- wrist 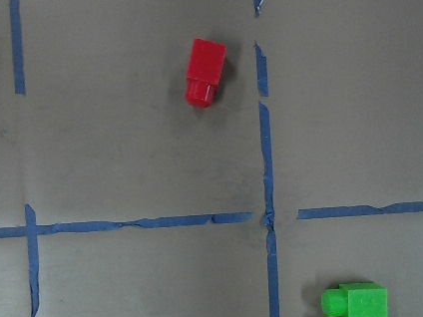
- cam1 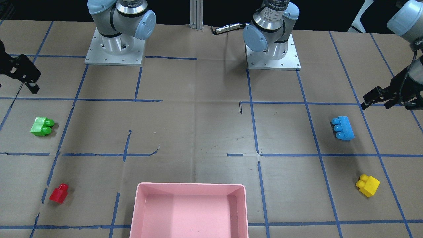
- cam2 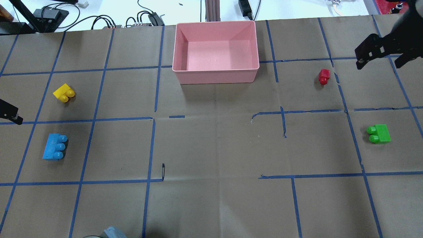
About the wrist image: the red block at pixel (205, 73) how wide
Approximately 3.2 cm.
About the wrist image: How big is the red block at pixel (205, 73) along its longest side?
Approximately 6.1 cm.
